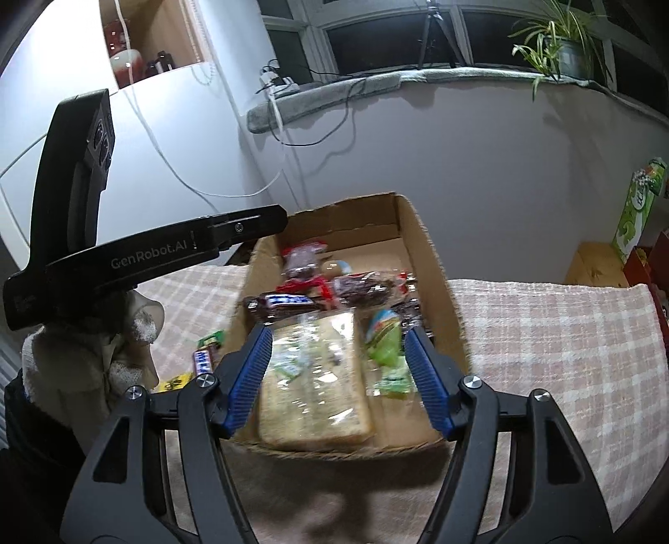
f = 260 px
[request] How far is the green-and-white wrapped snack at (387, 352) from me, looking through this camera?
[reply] approximately 7.5 in
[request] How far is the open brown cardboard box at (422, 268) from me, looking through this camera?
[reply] approximately 9.2 in
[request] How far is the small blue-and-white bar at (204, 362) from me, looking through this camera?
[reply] approximately 9.0 in
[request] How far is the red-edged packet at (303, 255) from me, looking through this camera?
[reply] approximately 11.0 in
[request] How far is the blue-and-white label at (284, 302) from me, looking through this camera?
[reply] approximately 8.8 in
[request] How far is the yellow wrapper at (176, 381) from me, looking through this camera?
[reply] approximately 9.2 in
